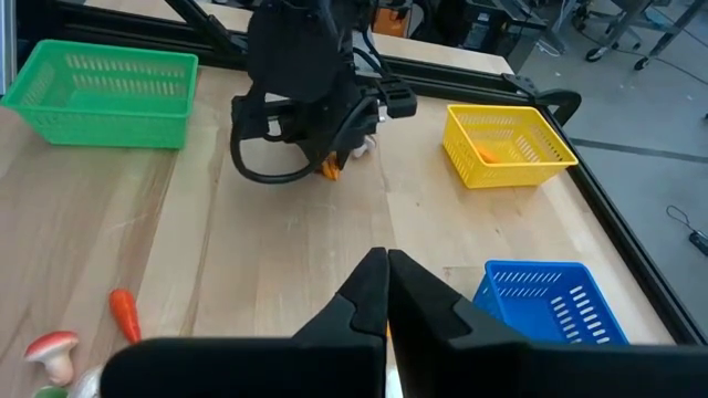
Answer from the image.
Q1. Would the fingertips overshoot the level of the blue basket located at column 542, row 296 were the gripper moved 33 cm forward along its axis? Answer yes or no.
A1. yes

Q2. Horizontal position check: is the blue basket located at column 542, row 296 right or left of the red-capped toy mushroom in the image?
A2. right

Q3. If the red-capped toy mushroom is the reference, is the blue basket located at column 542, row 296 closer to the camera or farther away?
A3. farther

